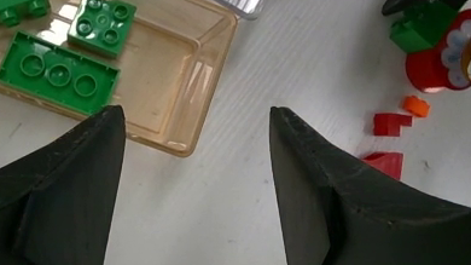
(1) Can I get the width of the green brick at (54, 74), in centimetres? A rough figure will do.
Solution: 3 cm.
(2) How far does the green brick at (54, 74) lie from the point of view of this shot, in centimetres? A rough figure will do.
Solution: 28 cm.
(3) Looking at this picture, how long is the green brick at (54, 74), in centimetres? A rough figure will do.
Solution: 6 cm.
